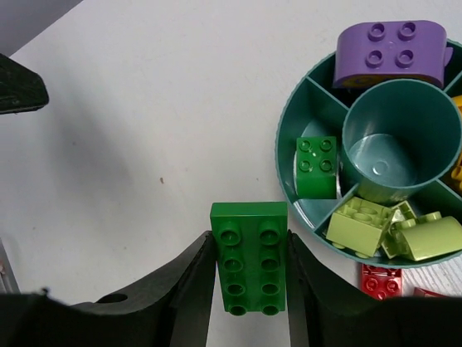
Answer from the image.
With the camera turning rightward, would whatever is at the centre of the current view leave the shot later or earlier than the central tube?
earlier

When handing tools across in bottom-to-top image order, which of the purple brick seen at x=390, y=51 or the teal cup passes over first?
the teal cup

In top-left-origin pixel coordinates, would checking whether the y of the purple brick seen at x=390, y=51 is below the y of the teal cup numerically return true?
yes

Counting pixel columns from the left edge, does the small dark green brick seen at x=317, y=167 sit in a lower-numbered column than the purple brick seen at x=390, y=51?
yes

